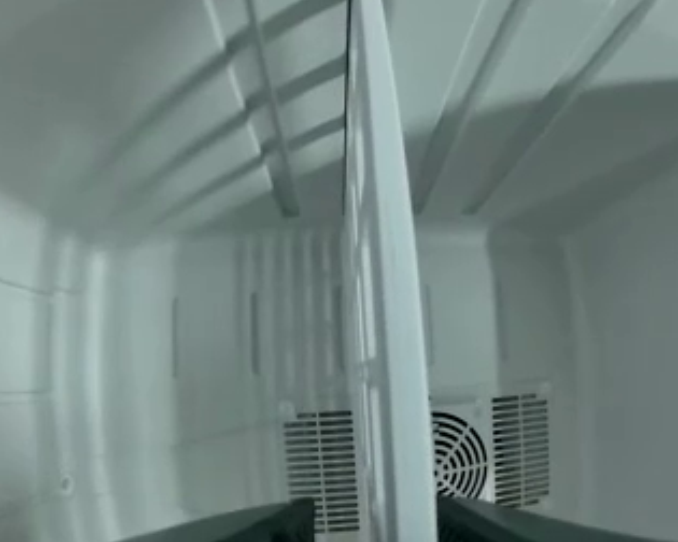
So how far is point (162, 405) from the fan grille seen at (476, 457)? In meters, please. Around 0.224 meters, point to point.
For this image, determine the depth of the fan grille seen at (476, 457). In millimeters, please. The fan grille seen at (476, 457) sits about 186 millimeters away.
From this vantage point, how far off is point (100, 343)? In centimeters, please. Depth: 21.3 centimeters.
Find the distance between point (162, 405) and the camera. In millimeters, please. Estimated at 204 millimeters.
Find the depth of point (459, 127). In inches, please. It's 5.6 inches away.
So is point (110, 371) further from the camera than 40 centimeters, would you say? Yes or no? no
